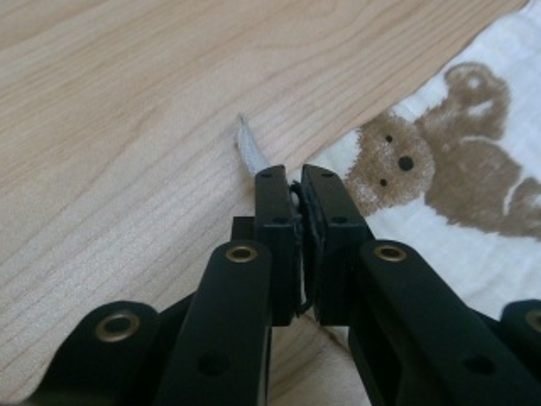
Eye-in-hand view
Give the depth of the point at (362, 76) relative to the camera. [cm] 14 cm
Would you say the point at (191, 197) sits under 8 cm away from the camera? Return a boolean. False
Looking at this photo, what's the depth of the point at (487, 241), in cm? 12 cm
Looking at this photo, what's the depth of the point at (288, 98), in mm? 133 mm
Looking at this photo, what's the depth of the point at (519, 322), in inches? 2 in
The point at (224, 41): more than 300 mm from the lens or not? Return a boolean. False
